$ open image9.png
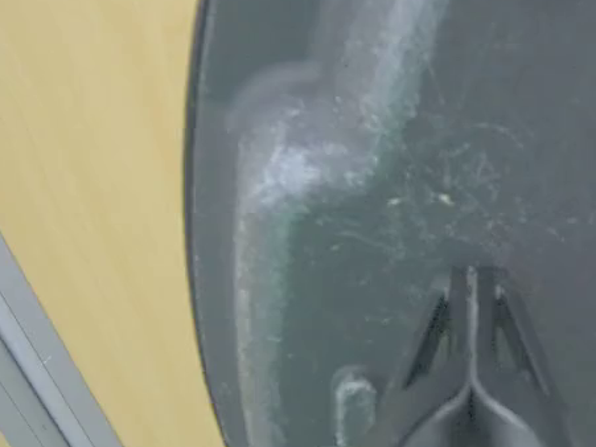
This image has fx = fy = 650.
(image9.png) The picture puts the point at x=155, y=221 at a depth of 53 centimeters.
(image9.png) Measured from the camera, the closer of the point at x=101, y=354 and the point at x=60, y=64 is the point at x=60, y=64.
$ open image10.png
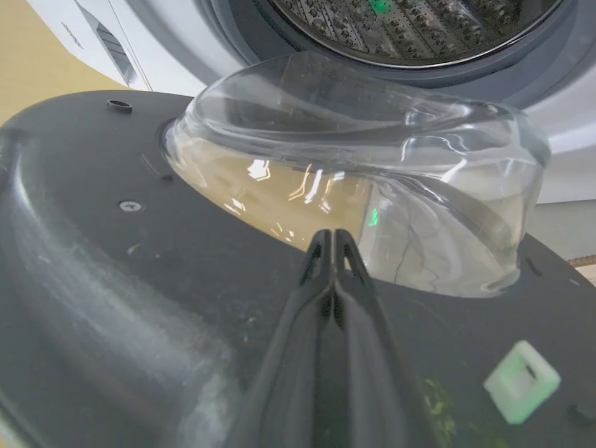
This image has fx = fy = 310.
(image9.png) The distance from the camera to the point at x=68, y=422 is 57 centimeters.
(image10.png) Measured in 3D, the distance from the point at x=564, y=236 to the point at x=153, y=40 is 68 centimeters.
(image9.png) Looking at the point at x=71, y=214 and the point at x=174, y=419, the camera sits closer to the point at x=71, y=214.
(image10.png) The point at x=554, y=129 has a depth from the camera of 30 centimeters.
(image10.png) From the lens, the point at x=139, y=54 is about 36 centimeters away.
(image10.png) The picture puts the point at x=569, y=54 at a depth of 21 centimeters.
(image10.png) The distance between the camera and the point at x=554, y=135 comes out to 31 centimeters.
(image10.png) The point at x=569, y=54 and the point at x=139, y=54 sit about 43 centimeters from each other.
